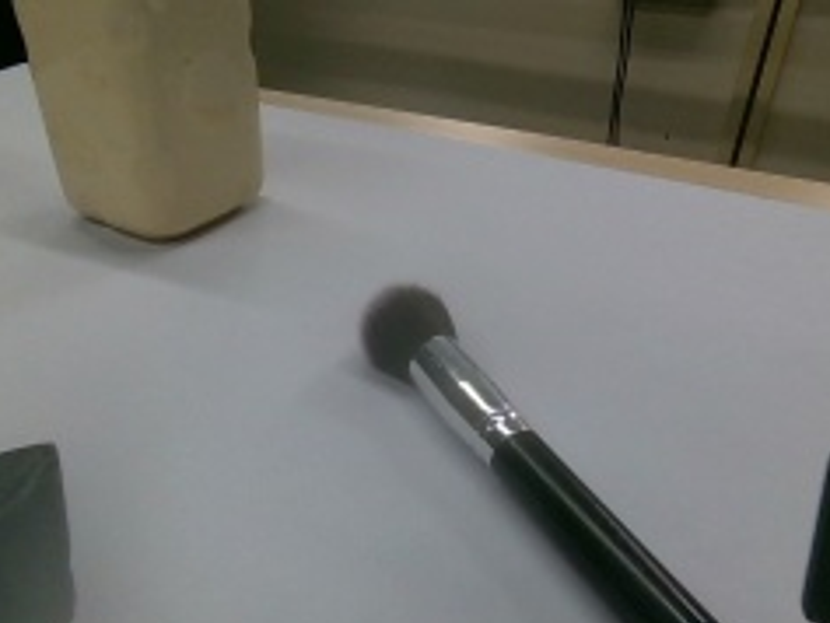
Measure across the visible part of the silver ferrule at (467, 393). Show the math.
Real span ≈ 1.8 cm
Opposite edges: (442, 417), (486, 377)
Span in the image = √((486 − 442)² + (417 − 377)²) = 59 px
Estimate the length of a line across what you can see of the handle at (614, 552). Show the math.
Real span ≈ 1.5 cm
Opposite edges: (586, 579), (632, 536)
Span in the image = √((632 − 586)² + (579 − 536)²) = 63 px
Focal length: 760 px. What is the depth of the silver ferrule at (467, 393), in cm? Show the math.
Depth = focal length × real span ÷ span in the image = 760 × 1.8 ÷ 59 = 23.2 cm
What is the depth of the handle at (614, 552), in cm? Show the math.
Depth = focal length × real span ÷ span in the image = 760 × 1.5 ÷ 63 = 18.1 cm
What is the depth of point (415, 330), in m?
0.253
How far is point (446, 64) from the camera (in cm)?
151.1
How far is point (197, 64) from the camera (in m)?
0.324
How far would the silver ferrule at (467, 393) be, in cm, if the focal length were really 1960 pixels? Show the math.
Depth = focal length × real span ÷ span in the image = 1960 × 1.8 ÷ 59 = 59.8 cm
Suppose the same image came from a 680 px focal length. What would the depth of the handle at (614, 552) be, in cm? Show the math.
Depth = focal length × real span ÷ span in the image = 680 × 1.5 ÷ 63 = 16.2 cm
